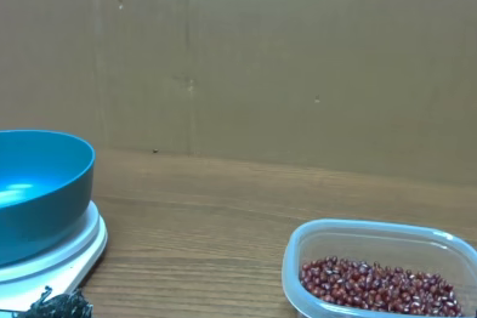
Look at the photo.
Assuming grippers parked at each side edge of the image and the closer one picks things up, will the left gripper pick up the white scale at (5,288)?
yes
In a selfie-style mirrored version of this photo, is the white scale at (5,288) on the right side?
yes
